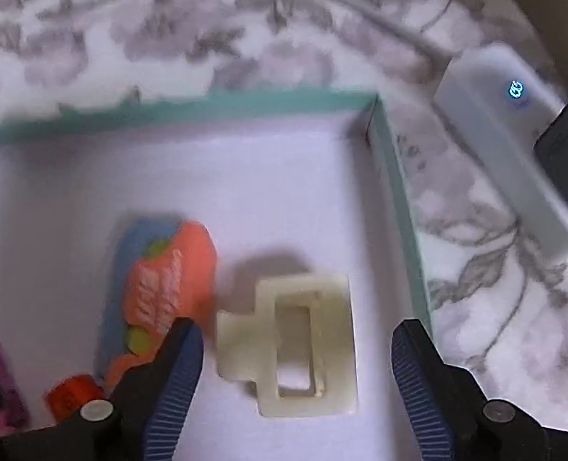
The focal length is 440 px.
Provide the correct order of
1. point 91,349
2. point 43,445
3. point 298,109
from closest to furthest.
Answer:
point 43,445 < point 91,349 < point 298,109

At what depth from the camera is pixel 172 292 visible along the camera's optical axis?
156 mm

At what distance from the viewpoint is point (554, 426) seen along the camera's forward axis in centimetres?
15.6

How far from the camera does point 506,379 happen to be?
16.6 cm

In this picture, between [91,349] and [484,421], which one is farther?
[91,349]

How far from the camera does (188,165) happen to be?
200mm

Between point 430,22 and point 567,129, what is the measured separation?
0.139m

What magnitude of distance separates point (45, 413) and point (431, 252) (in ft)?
0.608

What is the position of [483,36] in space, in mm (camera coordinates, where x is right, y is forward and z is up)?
(131, 245, 127)

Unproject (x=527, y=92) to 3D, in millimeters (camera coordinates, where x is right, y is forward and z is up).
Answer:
(123, 188, 69)

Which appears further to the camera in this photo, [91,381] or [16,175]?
[16,175]

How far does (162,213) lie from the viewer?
0.191 meters

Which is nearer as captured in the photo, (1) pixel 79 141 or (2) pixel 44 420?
(2) pixel 44 420

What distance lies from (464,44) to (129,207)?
8.60 inches

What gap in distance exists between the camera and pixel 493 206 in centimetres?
19.7

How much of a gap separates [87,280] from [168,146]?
2.91 inches

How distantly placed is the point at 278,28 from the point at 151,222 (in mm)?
143

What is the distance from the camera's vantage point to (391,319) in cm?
17.4

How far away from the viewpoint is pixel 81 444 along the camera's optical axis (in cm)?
6.7

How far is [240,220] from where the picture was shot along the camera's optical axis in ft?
0.625

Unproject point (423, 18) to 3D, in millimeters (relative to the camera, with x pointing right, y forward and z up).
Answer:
(90, 247, 137)

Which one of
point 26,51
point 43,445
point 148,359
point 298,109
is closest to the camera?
point 43,445

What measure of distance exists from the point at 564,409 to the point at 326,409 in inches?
4.75
